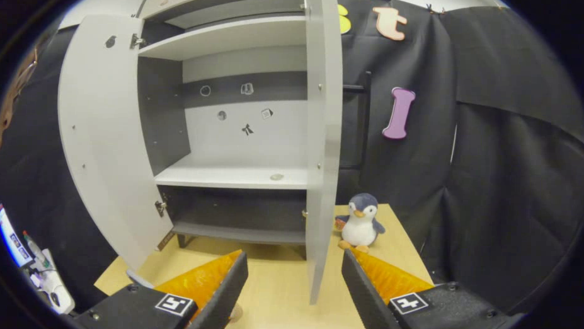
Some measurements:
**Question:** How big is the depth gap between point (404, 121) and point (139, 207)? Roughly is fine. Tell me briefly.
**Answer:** Approximately 0.43m.

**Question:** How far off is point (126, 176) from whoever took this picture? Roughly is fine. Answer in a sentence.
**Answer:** Point (126, 176) sits about 0.40m away.

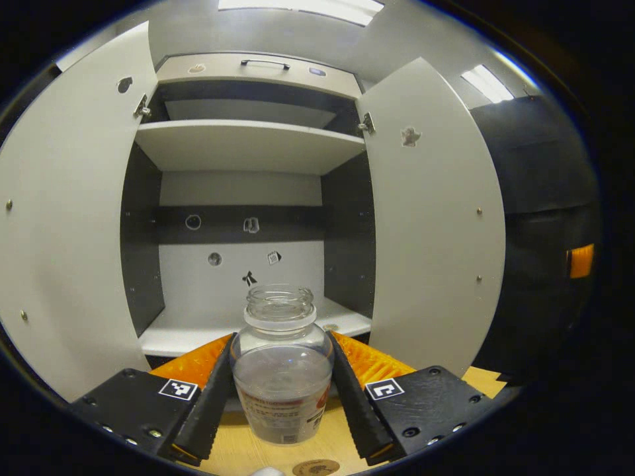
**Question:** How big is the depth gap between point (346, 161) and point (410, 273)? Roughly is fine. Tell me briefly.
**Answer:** Approximately 0.18m.

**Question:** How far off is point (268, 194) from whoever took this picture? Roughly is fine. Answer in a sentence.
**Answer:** Point (268, 194) sits about 0.55m away.

